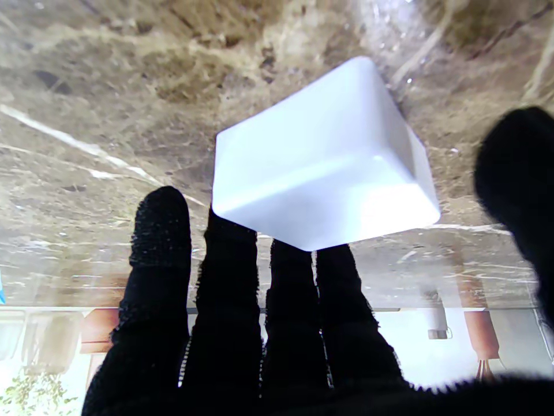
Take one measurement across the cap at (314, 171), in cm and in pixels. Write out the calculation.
True size ≈ 5.0 cm
Edge pixels: (276, 103), (354, 241)
Size in pixels = √((354 - 276)² + (241 - 103)²) = 159 px
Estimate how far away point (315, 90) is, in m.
0.088
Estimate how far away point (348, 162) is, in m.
0.075
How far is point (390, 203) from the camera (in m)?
0.087
